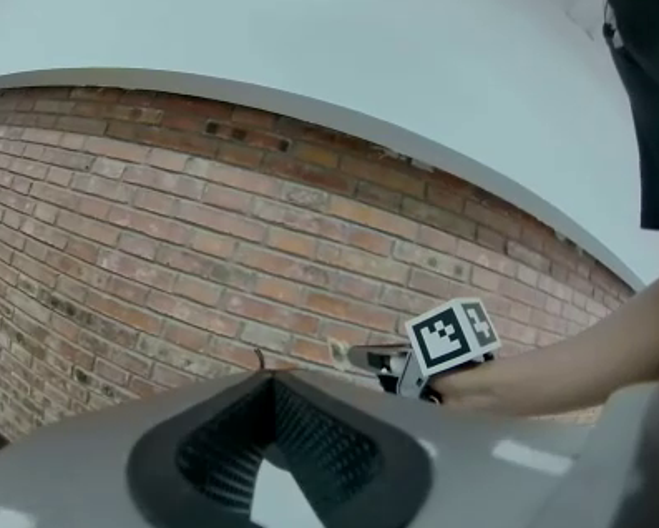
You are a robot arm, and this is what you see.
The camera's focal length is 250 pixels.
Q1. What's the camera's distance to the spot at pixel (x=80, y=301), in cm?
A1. Looks like 45.3 centimetres.

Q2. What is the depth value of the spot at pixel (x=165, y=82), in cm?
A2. 42.5 centimetres.

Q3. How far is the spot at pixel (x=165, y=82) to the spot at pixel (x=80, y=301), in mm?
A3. Close to 611 millimetres.

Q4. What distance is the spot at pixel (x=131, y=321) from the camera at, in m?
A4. 0.487 metres from the camera.

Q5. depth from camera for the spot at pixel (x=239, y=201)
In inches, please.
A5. 21.7 inches from the camera.

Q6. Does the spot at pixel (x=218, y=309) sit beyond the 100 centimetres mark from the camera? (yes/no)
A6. no

